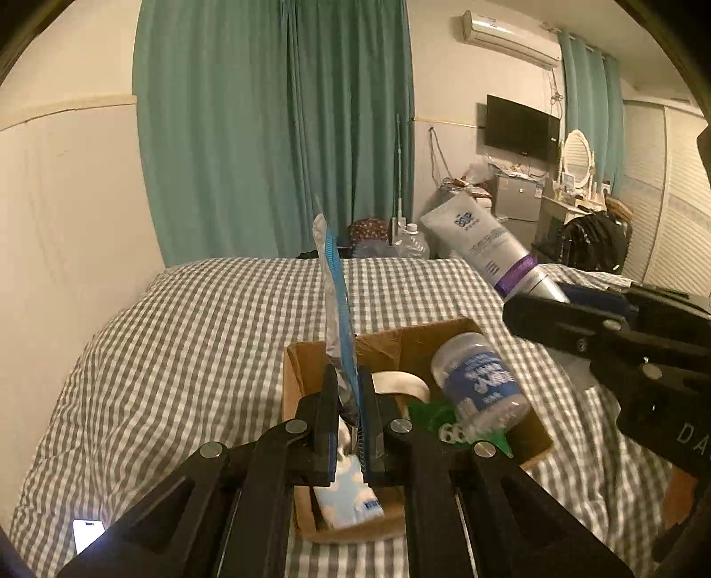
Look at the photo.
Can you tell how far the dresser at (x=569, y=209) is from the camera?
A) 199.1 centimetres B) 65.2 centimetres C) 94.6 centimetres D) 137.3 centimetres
D
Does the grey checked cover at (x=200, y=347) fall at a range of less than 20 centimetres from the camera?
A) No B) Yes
A
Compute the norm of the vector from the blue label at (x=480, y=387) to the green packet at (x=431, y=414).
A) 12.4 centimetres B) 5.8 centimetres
B
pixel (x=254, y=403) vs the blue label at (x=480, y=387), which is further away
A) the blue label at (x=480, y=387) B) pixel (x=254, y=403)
B
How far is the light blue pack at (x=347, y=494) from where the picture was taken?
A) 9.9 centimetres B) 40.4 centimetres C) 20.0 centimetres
C
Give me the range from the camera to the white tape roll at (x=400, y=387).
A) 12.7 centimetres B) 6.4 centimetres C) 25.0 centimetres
C
